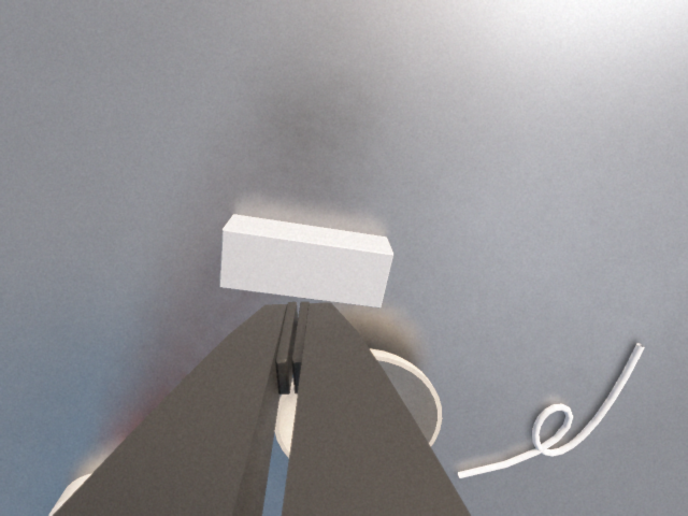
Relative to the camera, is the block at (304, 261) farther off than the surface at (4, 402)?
no

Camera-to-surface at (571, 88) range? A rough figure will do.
21 centimetres

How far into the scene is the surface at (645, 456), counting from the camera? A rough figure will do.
32 centimetres

